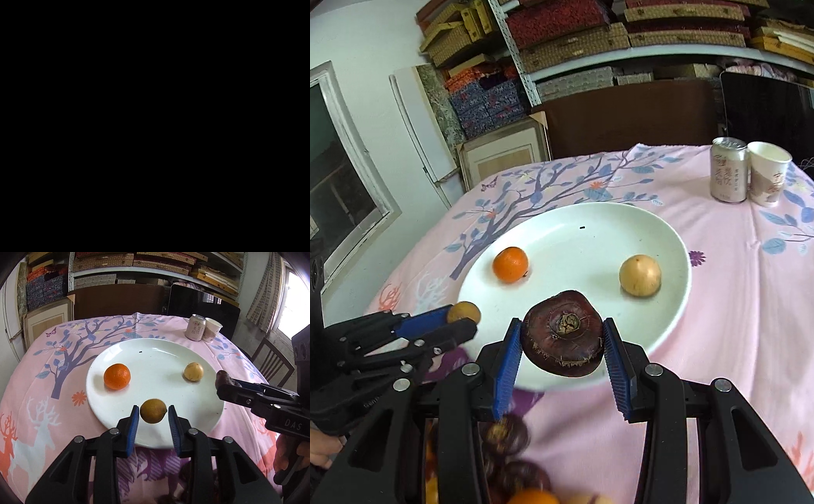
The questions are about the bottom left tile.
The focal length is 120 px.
(1) What's the actual width across the orange tangerine near column 117, row 376?
A) 45 mm B) 91 mm C) 184 mm D) 370 mm
Solution: A
(2) Distance of the orange tangerine near column 117, row 376 from the lens?
A) 180 mm B) 253 mm
Solution: A
(3) Of the pink drink can near column 195, row 327 and the pale yellow fruit near column 193, row 371, which is a longer way from the camera?
A) the pale yellow fruit B) the pink drink can
Solution: B
(4) Which is the closer of the two, the white plate near column 155, row 349 or the small dull-yellow fruit near column 153, row 411?
A) the white plate B) the small dull-yellow fruit
Solution: B
(5) Looking at the small dull-yellow fruit near column 153, row 411, how wide is it?
A) 51 mm B) 28 mm
Solution: B
